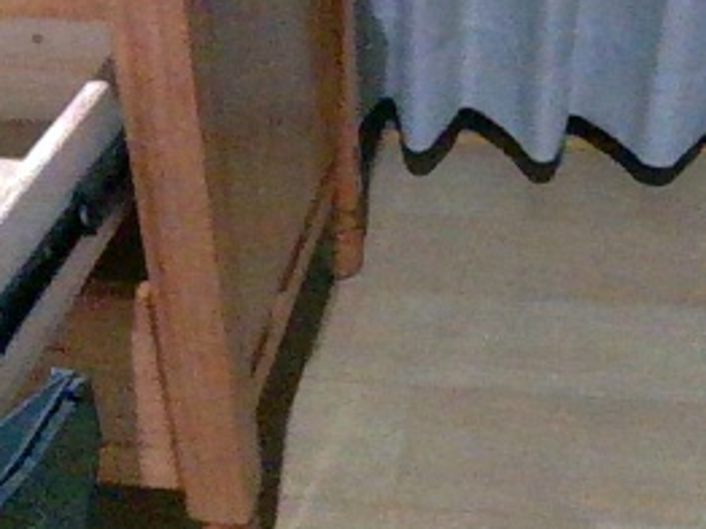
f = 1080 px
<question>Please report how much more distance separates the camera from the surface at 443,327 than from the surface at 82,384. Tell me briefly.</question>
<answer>The front-to-back separation from the surface at 82,384 back to the surface at 443,327 is 85 cm.</answer>
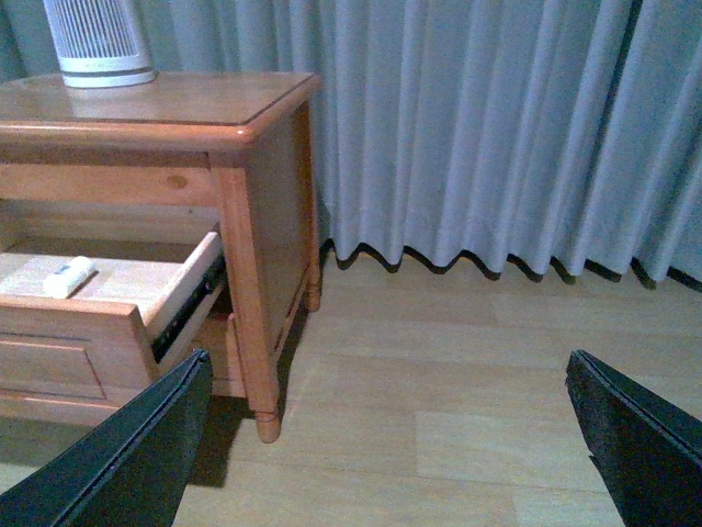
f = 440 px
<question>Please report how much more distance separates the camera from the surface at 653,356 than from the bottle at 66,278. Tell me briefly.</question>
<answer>The front-to-back separation from the bottle at 66,278 back to the surface at 653,356 is 38 cm.</answer>
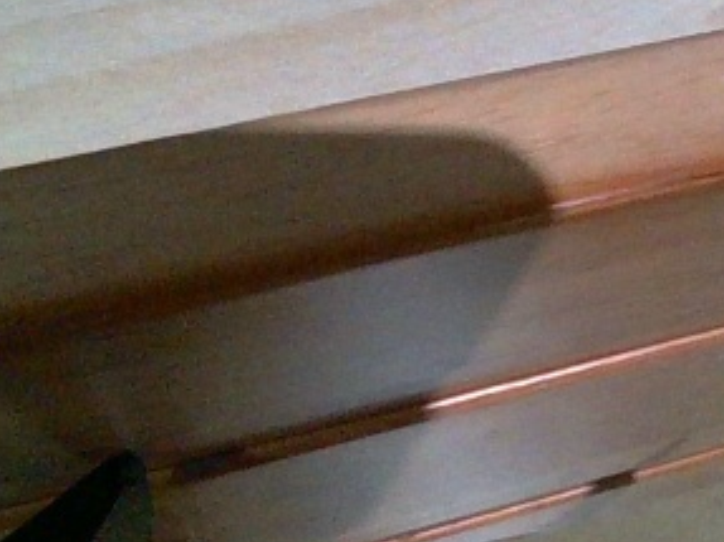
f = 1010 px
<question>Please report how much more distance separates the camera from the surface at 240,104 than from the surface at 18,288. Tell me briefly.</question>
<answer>The front-to-back separation from the surface at 18,288 back to the surface at 240,104 is 14 cm.</answer>
